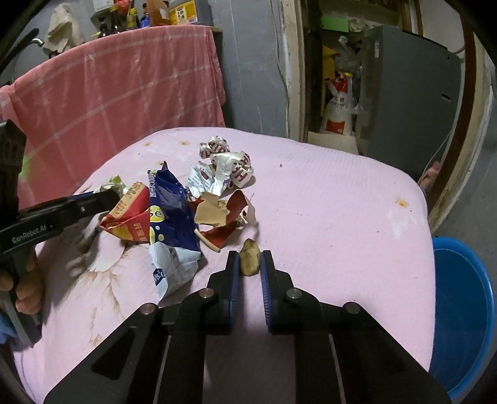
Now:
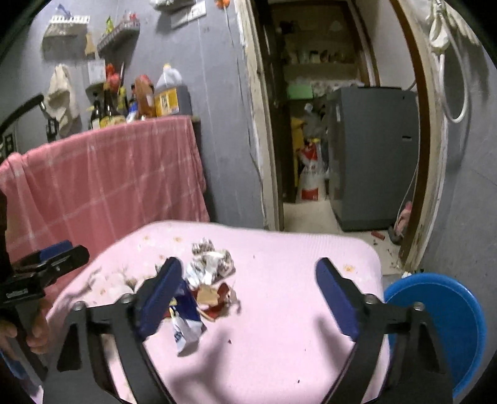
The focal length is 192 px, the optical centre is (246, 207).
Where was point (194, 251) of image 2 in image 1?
[202, 152]
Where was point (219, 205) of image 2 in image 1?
[238, 119]
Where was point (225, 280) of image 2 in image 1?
[241, 190]
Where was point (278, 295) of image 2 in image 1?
[314, 219]
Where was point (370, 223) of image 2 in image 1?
hidden
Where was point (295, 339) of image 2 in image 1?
[337, 293]
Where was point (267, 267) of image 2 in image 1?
[299, 179]
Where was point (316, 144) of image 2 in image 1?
[347, 77]
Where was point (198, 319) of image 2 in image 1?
[195, 248]
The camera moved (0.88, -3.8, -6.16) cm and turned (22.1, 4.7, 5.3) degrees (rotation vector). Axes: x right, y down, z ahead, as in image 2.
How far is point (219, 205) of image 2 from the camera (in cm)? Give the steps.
Match in image 1: (238, 119)
Lens distortion: too large to triangulate
Depth ≈ 79.9 cm
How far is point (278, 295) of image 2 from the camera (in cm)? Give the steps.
Match in image 1: (314, 219)
Lens distortion: too large to triangulate
Depth ≈ 18.9 cm
